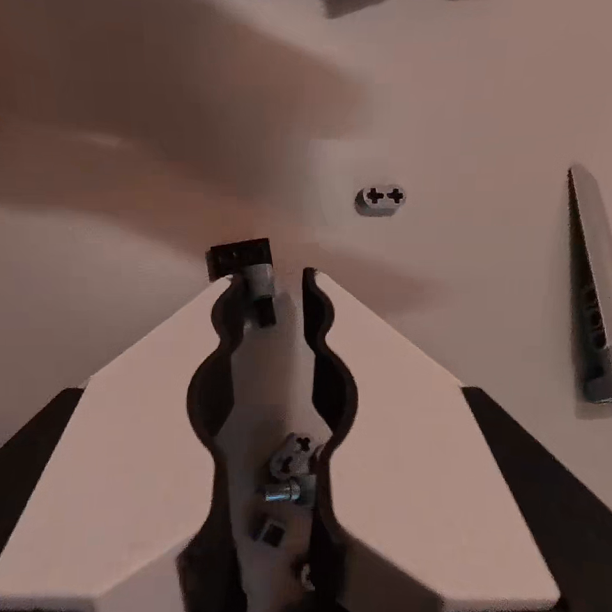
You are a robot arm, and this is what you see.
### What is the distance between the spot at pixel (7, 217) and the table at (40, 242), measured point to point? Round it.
approximately 1 centimetre

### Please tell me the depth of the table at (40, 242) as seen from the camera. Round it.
approximately 14 centimetres

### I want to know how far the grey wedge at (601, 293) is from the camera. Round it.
approximately 20 centimetres

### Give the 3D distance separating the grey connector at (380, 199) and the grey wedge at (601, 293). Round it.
approximately 9 centimetres

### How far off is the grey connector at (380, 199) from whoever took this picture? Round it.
approximately 17 centimetres

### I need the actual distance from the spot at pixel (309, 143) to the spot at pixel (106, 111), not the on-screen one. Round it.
approximately 6 centimetres

